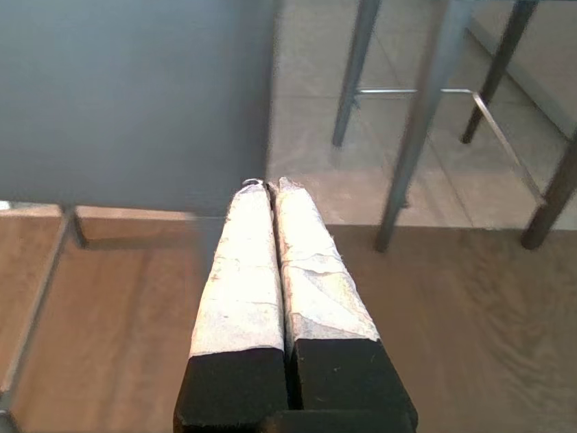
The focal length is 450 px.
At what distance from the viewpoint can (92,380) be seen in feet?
2.401

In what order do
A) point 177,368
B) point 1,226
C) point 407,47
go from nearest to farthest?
1. point 177,368
2. point 1,226
3. point 407,47

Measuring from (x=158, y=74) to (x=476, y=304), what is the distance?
881mm

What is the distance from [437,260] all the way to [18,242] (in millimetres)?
927

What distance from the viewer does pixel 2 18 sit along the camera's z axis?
7.88 inches

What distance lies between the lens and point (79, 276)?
34.49 inches

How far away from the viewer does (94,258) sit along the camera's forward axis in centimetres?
91.5

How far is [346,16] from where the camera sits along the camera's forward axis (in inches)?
79.64

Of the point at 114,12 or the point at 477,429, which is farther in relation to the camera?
the point at 477,429

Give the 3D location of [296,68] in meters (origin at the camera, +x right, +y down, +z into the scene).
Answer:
(0.025, -0.533, 1.631)

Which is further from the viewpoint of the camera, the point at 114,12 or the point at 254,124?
the point at 254,124

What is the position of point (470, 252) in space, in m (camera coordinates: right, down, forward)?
(0.400, 0.081, 1.047)

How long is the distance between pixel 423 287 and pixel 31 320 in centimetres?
74.7

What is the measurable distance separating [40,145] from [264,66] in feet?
0.475

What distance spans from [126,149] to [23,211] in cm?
90.9

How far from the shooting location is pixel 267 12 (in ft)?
0.695

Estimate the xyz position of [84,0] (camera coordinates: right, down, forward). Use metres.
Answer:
(-0.094, -0.100, 0.196)

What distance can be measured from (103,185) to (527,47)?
63.64 inches

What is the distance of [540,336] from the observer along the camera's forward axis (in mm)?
906

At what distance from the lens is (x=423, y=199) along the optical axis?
3.802ft

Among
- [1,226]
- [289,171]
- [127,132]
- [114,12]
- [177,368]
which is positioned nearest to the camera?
[114,12]

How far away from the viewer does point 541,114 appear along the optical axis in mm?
1503

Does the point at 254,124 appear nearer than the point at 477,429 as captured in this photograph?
Yes
